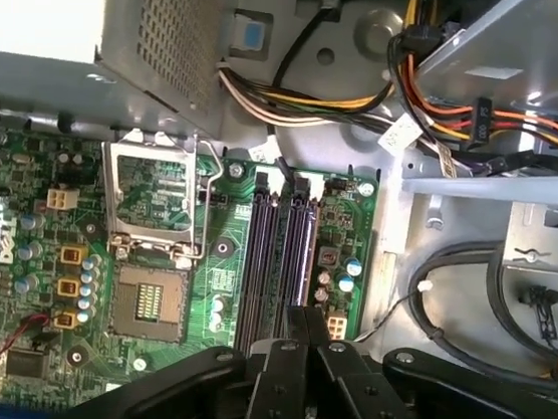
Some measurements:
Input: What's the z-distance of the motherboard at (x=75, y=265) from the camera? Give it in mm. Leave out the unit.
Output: 220
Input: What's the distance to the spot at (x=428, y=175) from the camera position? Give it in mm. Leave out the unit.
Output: 221
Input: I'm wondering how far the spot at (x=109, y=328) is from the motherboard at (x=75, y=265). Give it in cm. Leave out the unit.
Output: 4.0
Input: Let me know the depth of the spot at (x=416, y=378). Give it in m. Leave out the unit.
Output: 0.102
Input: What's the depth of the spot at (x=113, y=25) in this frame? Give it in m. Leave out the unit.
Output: 0.079
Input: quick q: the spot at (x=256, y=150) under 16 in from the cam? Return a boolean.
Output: true
